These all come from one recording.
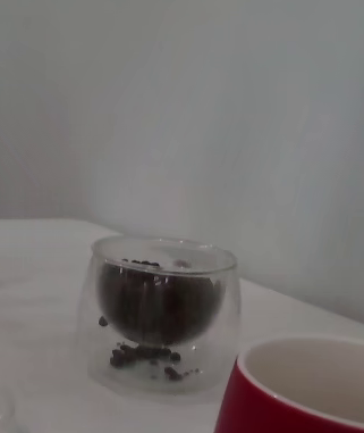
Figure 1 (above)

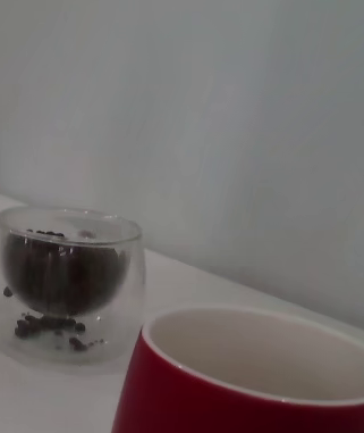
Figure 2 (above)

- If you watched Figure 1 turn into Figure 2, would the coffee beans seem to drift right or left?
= left
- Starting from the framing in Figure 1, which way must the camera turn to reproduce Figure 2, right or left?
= right
